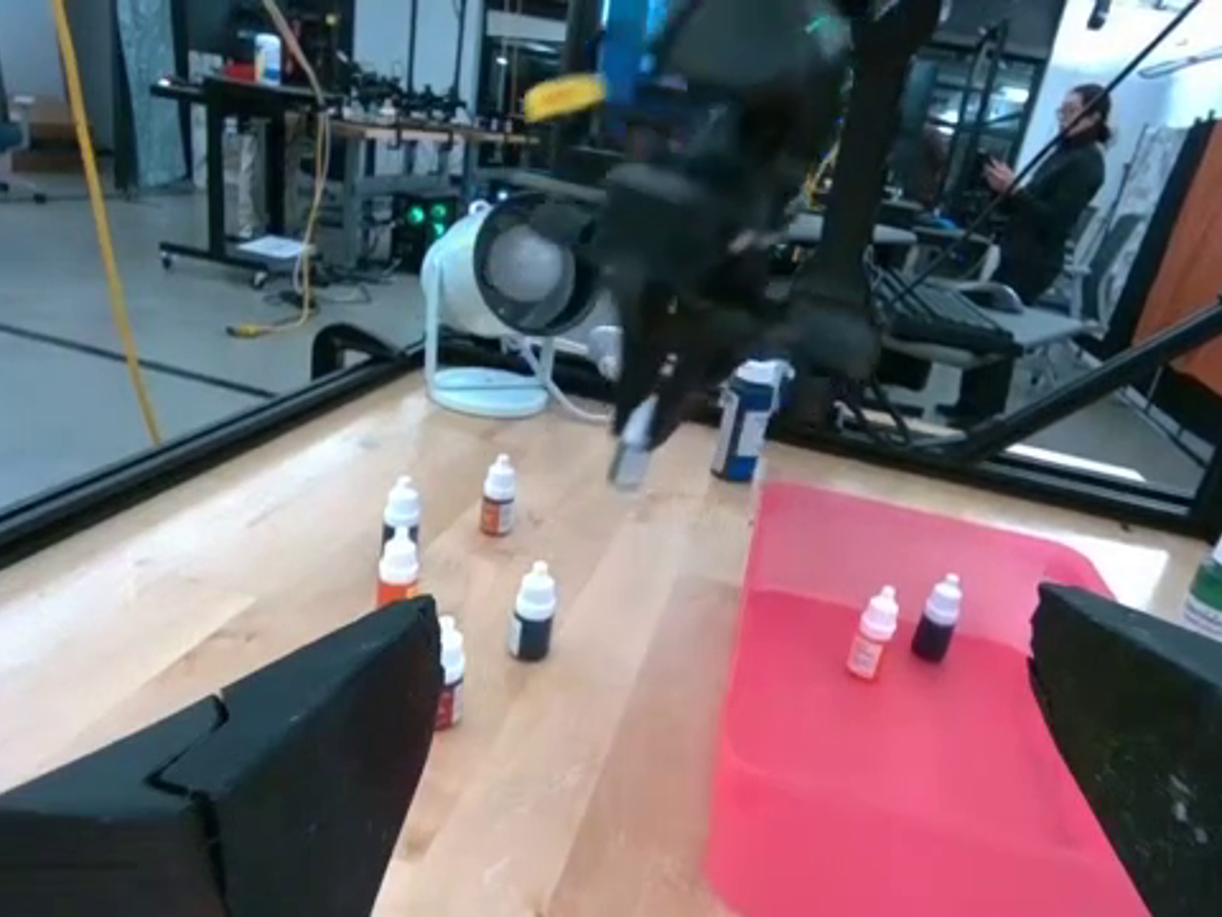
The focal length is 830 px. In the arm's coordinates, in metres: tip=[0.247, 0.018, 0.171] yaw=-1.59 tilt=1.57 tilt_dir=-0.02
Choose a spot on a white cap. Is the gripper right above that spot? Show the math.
White cap: pixel (535, 597)
Spot straight below the gripper: below the picture
Gap right in the picture ≈ -0.041 m
Gap up in the picture ≈ 0.238 m
Picture right, in the arm's axes = (cos(yaw), sin(yaw)) = (cos(-1.59), sin(-1.59)) = (-0.019, -1.000)
Picture up, in the arm's axes = (-sin(yaw), cos(yaw)) = (1.000, -0.019)
Move = gap right × picture right + gap up × picture up = -0.041 × (-0.019, -1.000) + 0.238 × (1.000, -0.019) = (0.239, 0.036) m
New position = tip + move = (0.247, 0.018) + (0.239, 0.036) = (0.486, 0.054) m
Length of the move = √(0.239² + 0.036²) = 0.242 m
Lined up (within 0.02 m)? 0.242 ≥ 0.02, so no
